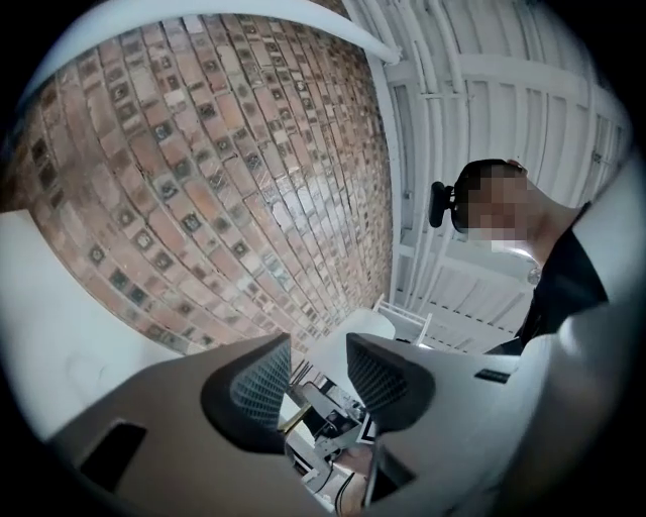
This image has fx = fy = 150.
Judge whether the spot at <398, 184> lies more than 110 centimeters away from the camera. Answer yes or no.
Yes
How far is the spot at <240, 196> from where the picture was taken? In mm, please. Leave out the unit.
426
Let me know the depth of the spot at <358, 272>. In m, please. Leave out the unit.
1.206
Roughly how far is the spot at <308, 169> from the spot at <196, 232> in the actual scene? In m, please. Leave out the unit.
0.476
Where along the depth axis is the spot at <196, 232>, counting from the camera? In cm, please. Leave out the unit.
35.7
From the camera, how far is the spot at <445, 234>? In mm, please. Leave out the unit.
1408
